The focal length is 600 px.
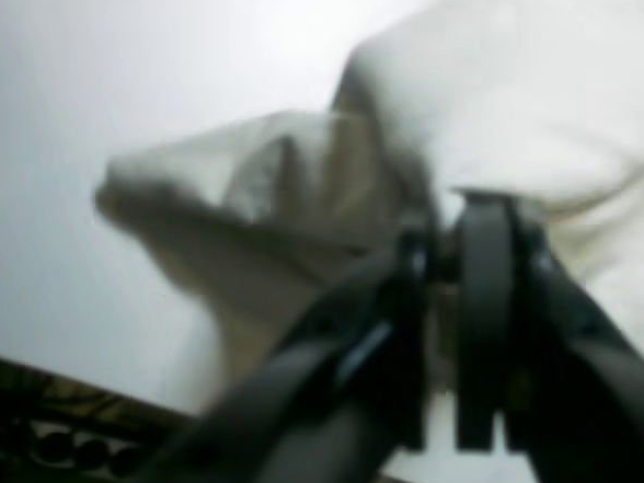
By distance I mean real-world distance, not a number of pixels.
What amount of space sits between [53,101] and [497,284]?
0.597 ft

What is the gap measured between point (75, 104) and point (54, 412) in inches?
27.23

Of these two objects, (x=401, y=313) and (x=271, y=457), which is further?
(x=401, y=313)

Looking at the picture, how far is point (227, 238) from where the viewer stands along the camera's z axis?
234mm

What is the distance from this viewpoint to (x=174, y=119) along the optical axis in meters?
0.236

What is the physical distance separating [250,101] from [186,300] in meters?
0.080

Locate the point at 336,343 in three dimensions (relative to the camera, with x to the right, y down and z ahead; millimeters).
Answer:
(2, 14, 85)

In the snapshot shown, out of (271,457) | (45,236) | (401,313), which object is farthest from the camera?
(45,236)

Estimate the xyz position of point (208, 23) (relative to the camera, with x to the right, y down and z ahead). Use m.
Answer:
(-0.040, -0.082, 0.244)

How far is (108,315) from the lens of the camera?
0.221 m

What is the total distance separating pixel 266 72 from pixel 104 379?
0.127 metres

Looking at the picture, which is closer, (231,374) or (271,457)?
(271,457)

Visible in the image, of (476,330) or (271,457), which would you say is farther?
(476,330)

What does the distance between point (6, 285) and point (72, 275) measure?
18 mm

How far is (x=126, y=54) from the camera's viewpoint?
0.771 feet

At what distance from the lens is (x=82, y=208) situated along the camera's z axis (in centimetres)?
22.4

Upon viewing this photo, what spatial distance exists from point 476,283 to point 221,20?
18.4 centimetres

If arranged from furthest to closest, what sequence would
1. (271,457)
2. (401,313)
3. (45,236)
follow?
(45,236) > (401,313) > (271,457)

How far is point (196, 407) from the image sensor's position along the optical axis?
0.223m

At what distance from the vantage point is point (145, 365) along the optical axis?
0.726 ft

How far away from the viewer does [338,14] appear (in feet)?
0.851

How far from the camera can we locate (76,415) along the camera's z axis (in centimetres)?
83.0

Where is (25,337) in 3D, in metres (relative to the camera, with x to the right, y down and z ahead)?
(-0.092, 0.031, 0.214)
